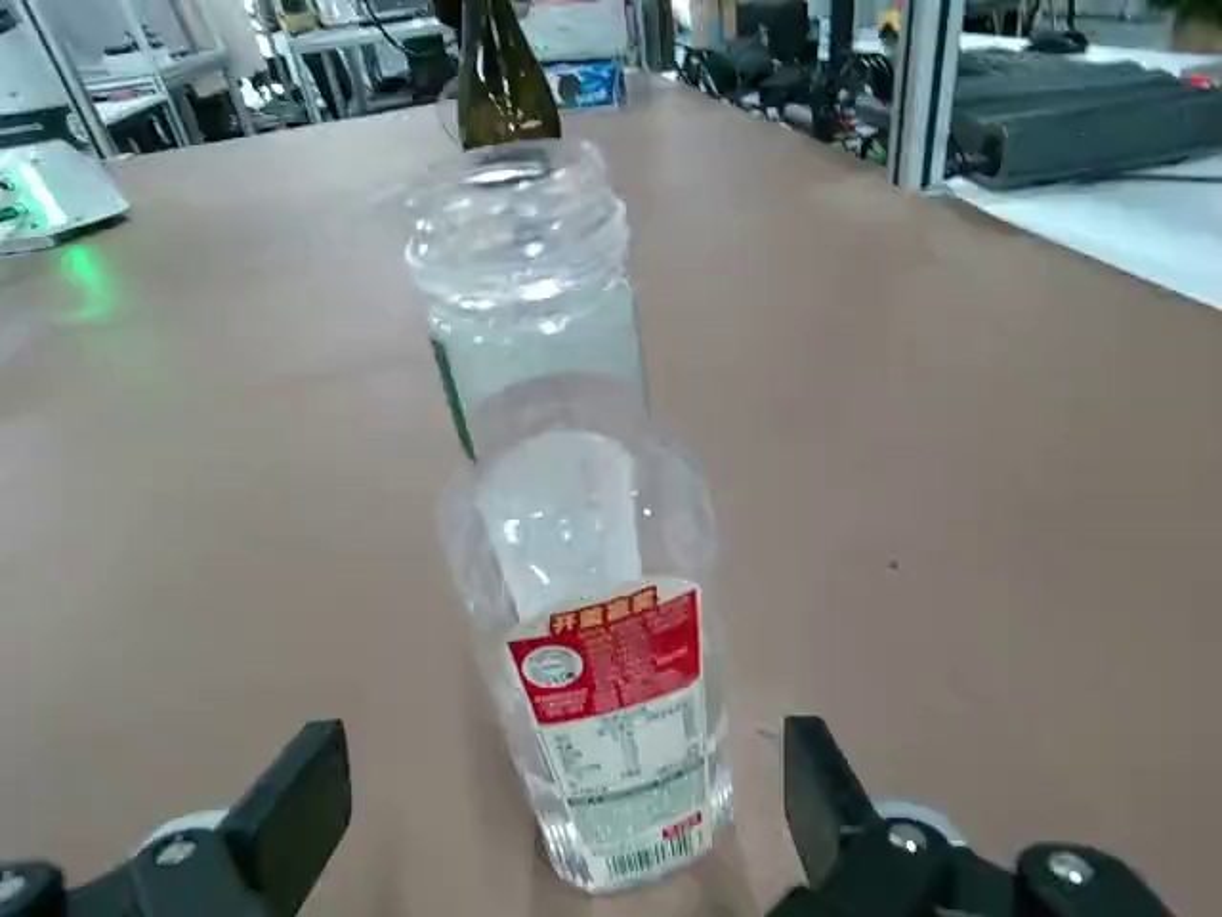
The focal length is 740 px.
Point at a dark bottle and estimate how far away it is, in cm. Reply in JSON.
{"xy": [506, 104], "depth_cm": 58.4}
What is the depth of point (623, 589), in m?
0.153
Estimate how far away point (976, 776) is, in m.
0.234
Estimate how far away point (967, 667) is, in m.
0.268
